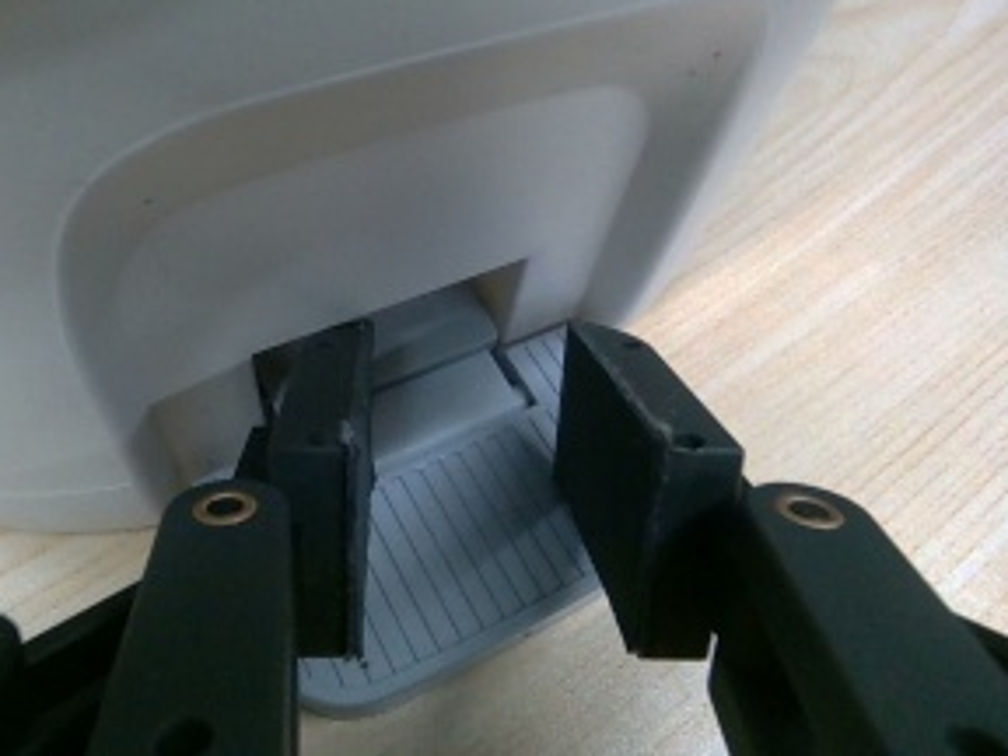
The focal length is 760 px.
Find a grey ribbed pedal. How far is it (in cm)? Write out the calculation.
Location: (481, 572)
Edges: (388, 471), (537, 628)
Apparent span = sqrt((537 - 388)^2 + (628 - 471)^2) = 216 px
Real span ≈ 2.7 cm
Distance = focal length * real span / apparent span = 760 * 2.7 / 216 = 9.5 cm
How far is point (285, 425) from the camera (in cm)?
7.3
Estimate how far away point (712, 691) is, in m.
0.072
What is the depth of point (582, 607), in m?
0.096
